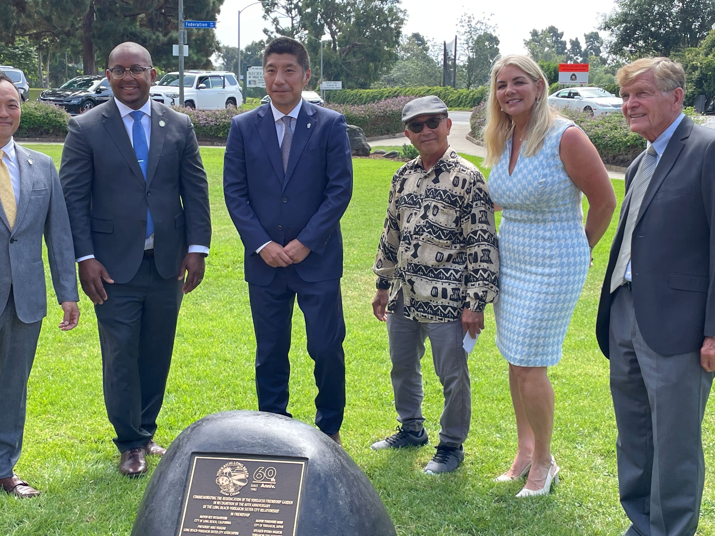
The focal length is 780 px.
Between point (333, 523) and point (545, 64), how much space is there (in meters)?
48.1

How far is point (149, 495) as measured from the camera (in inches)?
121

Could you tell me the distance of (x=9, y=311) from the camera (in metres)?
3.93

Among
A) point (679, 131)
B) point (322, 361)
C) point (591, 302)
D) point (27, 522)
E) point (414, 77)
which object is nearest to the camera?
point (679, 131)

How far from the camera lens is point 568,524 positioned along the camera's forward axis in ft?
12.7

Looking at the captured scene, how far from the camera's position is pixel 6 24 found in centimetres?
3337

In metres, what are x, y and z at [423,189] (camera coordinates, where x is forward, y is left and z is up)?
(4.24, -0.35, 0.42)

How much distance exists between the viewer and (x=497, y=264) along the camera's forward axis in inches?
163

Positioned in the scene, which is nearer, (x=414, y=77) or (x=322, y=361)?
(x=322, y=361)

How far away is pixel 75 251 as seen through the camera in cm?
424

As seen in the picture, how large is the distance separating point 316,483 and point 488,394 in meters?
3.01

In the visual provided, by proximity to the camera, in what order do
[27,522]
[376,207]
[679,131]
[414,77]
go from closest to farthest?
[679,131] → [27,522] → [376,207] → [414,77]

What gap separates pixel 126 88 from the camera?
423cm

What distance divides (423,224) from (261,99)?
1212 inches

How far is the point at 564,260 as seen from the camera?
388 cm

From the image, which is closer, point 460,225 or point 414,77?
point 460,225

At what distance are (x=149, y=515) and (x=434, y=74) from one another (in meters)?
73.7

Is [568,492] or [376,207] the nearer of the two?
[568,492]

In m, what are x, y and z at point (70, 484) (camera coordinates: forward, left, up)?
(4.21, 1.56, -1.18)

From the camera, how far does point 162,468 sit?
3.13 m

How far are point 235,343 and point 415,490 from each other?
3108 mm

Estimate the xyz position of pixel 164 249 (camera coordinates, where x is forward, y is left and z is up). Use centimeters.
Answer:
(433, 107, 10)

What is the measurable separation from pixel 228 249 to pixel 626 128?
505 inches
